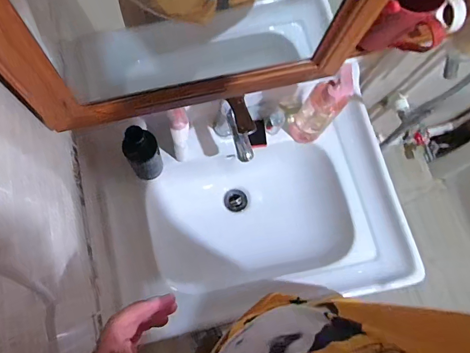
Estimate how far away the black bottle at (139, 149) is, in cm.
72.8
